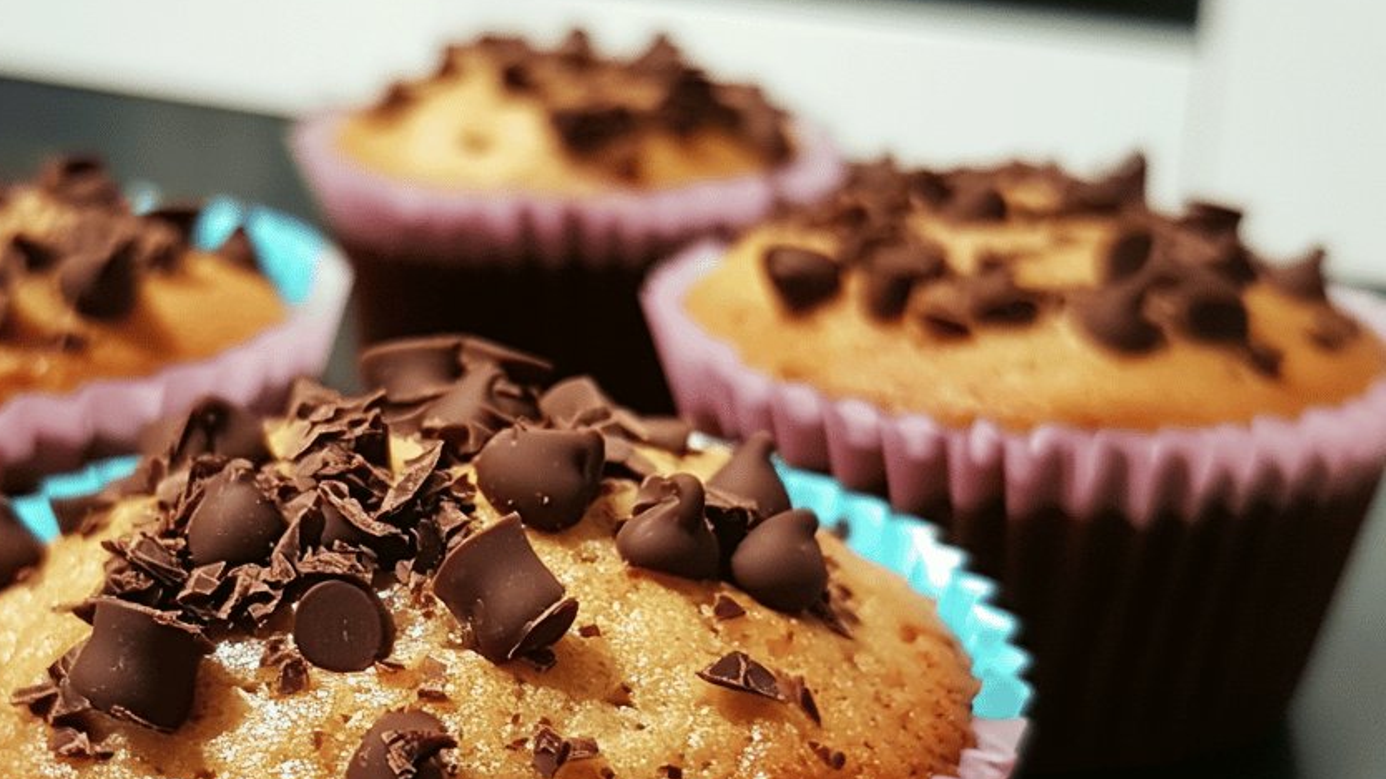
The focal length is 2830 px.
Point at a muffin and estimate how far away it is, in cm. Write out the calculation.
Position in the image: (547, 193)
Edge pixels: (328, 220), (833, 158)
Apparent span = sqrt((833 - 328)^2 + (220 - 158)^2) = 509 px
True span: about 6.2 cm
Distance = focal length * true span / apparent span = 2830 * 6.2 / 509 = 34.5 cm
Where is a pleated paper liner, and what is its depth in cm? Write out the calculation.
Position in the image: (534, 254)
Edge pixels: (344, 244), (815, 198)
Apparent span = sqrt((815 - 344)^2 + (244 - 198)^2) = 473 px
True span: about 5.7 cm
Distance = focal length * true span / apparent span = 2830 * 5.7 / 473 = 34.1 cm
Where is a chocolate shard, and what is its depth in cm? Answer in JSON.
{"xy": [504, 593], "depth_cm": 19.2}
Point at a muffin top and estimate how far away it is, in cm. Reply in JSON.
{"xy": [414, 670], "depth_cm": 19.2}
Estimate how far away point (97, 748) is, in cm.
19.1
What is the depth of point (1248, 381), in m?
0.258
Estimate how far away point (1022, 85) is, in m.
0.472
